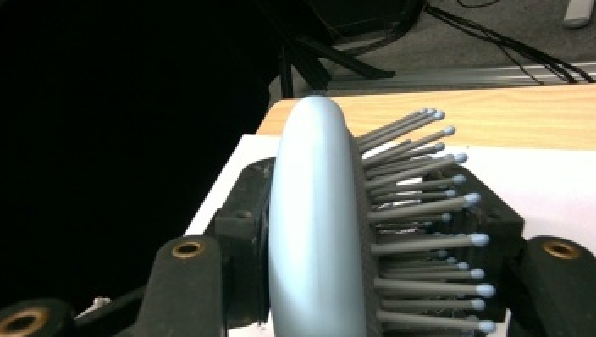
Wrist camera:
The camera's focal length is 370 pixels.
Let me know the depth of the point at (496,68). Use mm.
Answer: 1220mm
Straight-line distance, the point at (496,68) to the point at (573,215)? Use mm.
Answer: 1104mm
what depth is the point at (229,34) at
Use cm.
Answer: 149.0cm
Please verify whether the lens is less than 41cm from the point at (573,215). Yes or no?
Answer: yes
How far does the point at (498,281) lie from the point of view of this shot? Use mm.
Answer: 76mm
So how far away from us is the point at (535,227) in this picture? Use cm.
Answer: 30.4cm
